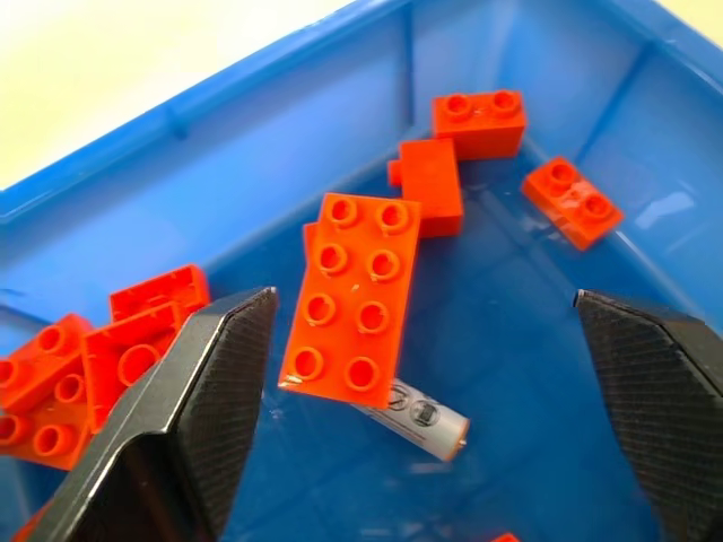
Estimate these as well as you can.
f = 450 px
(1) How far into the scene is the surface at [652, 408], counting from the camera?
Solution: The surface at [652, 408] lies at roughly 2.8 in from the camera.
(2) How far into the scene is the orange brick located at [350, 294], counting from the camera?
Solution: The orange brick located at [350, 294] lies at roughly 5.1 in from the camera.
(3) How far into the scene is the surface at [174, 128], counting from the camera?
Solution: The surface at [174, 128] lies at roughly 4.6 in from the camera.
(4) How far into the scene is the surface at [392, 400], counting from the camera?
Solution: The surface at [392, 400] lies at roughly 5.0 in from the camera.
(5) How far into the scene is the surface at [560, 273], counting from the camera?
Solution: The surface at [560, 273] lies at roughly 5.8 in from the camera.
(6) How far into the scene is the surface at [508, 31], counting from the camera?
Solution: The surface at [508, 31] lies at roughly 5.6 in from the camera.
